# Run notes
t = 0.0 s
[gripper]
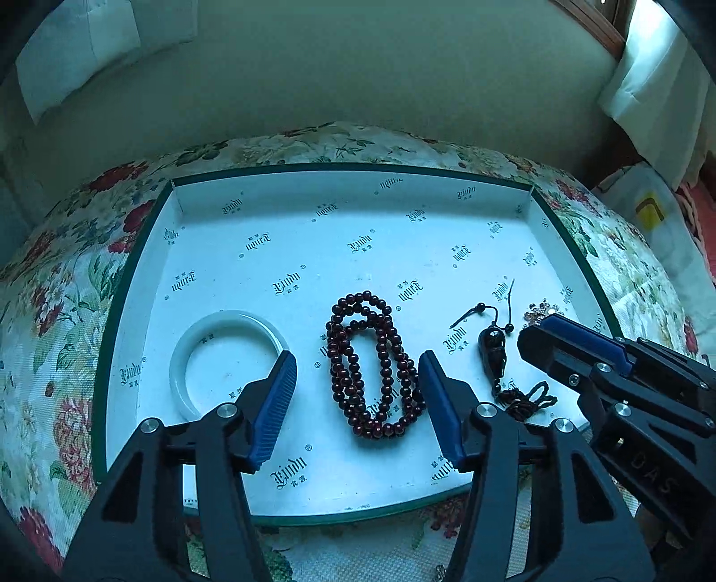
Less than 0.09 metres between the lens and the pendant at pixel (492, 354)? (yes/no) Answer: no
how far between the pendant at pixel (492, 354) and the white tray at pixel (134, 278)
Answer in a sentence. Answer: I'd say 0.216 metres.
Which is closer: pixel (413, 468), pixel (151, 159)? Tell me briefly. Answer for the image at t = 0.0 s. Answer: Pixel (413, 468), I think.
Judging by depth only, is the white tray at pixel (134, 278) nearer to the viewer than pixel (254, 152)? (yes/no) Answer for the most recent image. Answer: yes
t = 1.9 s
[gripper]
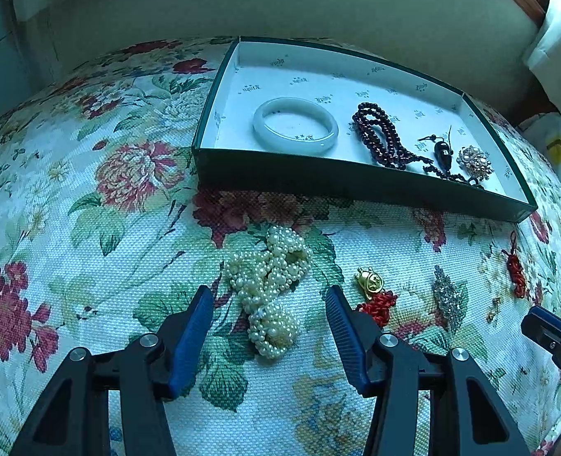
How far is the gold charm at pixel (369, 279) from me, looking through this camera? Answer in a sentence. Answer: It's 0.133 metres away.
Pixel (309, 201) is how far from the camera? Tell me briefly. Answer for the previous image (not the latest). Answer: Somewhere near 0.205 metres.
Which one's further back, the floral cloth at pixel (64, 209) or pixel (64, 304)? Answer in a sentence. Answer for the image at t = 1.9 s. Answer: The more distant is the floral cloth at pixel (64, 209).
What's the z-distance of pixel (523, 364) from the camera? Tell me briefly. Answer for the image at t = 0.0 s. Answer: 0.151 metres from the camera.
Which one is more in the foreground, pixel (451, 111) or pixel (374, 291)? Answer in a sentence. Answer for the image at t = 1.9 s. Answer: Pixel (374, 291) is nearer.
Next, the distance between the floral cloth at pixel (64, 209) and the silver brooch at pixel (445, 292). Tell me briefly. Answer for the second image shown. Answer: roughly 0.268 metres
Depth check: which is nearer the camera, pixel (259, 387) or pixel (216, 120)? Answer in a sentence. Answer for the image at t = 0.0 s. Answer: That would be pixel (259, 387).
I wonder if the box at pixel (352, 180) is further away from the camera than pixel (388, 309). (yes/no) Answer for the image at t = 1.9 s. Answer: yes
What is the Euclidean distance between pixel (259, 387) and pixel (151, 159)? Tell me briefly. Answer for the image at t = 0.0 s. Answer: Looks like 0.388 metres.
